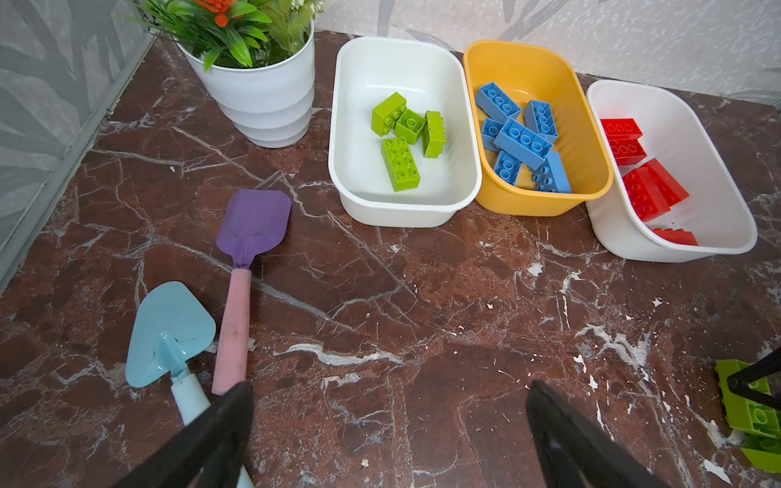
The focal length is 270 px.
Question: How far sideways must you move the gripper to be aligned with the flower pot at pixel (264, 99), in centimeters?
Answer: left 12 cm

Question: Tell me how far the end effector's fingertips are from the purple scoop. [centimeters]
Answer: 24 cm

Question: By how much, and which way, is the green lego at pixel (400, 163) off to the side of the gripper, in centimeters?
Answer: right 2 cm

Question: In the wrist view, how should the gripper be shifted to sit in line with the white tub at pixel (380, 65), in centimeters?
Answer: left 1 cm / up 12 cm

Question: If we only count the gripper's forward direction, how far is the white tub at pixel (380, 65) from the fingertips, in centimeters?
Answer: 39 cm

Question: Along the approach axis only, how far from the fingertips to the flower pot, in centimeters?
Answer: 25 cm

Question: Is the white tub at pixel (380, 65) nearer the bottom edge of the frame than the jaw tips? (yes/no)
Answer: no

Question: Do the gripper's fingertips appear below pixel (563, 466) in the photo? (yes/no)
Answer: no

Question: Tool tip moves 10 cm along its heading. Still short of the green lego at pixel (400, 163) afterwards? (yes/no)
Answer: yes

